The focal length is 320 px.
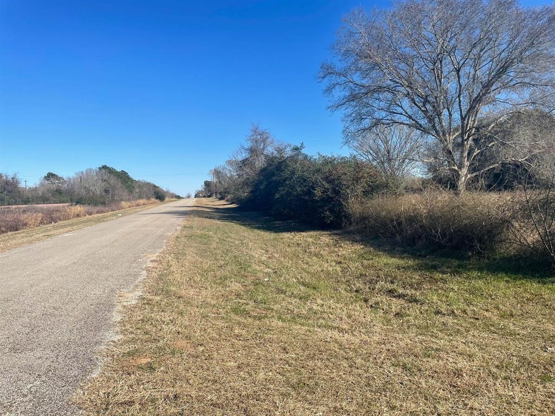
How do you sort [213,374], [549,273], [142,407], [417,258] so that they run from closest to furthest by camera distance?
[142,407]
[213,374]
[549,273]
[417,258]

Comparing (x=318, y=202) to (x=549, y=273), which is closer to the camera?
(x=549, y=273)

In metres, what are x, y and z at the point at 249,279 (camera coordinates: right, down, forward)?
(-0.62, 1.57, 7.12)

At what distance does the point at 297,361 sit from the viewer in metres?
3.37

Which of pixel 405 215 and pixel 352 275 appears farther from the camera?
pixel 405 215

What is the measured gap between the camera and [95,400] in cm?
267

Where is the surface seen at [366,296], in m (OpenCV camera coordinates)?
(1.68, 1.67, 6.06)

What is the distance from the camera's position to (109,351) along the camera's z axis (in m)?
3.50

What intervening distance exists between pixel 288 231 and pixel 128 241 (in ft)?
25.5

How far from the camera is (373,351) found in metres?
3.66

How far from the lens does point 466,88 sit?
18.0 meters

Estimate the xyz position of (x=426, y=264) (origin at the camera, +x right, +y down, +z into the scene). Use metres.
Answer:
(3.65, 1.39, 7.92)

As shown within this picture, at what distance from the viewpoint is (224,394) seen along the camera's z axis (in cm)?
279

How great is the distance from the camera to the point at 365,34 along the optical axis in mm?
17844

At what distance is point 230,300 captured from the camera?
5543mm

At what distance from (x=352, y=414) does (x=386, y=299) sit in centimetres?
353

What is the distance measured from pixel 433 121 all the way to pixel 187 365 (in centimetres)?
1948

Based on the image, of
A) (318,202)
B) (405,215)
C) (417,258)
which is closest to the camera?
(417,258)

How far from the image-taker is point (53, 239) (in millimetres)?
13258

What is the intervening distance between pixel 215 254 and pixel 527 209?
314 inches

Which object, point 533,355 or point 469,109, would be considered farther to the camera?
point 469,109

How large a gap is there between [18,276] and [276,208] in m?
17.6

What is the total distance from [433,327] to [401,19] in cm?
1792
